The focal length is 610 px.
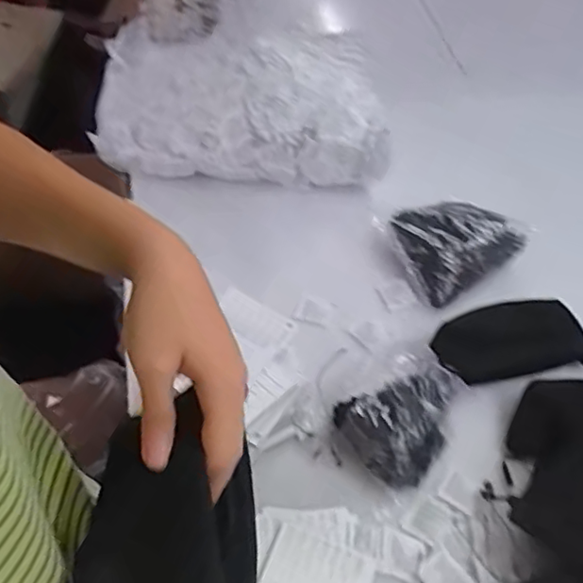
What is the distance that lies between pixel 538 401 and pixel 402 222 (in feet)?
0.904

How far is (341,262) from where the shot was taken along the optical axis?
32.89 inches

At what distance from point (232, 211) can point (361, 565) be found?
1.665 ft

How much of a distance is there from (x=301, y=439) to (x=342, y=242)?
12.30 inches

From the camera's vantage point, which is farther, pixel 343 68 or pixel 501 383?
pixel 343 68

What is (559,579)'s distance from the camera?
535mm

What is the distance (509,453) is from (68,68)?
2.042 meters

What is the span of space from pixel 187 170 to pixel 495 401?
1.674 feet

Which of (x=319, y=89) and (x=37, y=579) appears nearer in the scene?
(x=37, y=579)

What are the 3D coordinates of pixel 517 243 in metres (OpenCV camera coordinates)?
(0.297, -0.063, 0.797)

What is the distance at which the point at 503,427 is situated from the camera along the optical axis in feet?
2.148

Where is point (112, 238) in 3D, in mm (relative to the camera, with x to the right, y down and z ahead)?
(-105, -31, 358)

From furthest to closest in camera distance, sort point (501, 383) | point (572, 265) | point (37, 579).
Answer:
point (572, 265) > point (501, 383) > point (37, 579)

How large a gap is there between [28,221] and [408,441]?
1.295ft

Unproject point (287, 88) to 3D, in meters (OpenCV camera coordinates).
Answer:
(-0.006, -0.281, 0.839)

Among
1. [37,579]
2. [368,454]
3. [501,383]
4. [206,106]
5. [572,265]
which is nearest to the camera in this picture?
[37,579]

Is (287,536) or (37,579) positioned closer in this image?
(37,579)

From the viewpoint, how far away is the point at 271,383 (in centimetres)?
60.1

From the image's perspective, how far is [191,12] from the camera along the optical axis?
46.69 inches

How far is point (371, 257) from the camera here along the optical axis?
823mm

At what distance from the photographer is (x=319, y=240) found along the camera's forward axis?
2.791ft

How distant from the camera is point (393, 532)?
57.4 centimetres

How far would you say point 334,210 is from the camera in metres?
0.854
